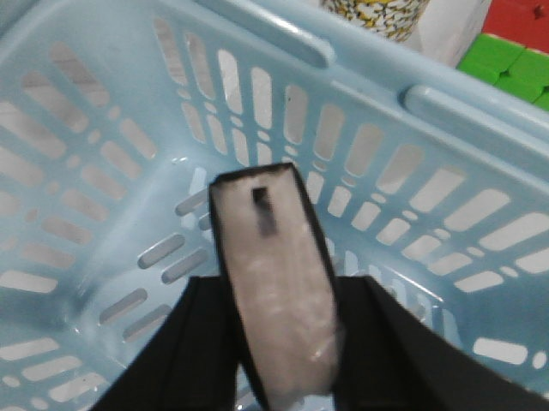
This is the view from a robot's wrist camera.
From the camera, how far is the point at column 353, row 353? The camera is 8.6 cm from the point at column 353, row 353.
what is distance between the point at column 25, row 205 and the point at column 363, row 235 Best guess: 20.9 cm.
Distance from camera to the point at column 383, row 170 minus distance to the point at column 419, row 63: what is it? The point at column 383, row 170 sits 5.7 cm further back.
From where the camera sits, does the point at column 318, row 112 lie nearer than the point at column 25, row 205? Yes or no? Yes
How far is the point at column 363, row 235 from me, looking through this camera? Its depth is about 29.5 cm.
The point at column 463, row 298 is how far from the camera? Roughly 28.7 cm from the viewpoint.
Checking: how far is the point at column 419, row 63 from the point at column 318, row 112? It comes to 5.3 cm.
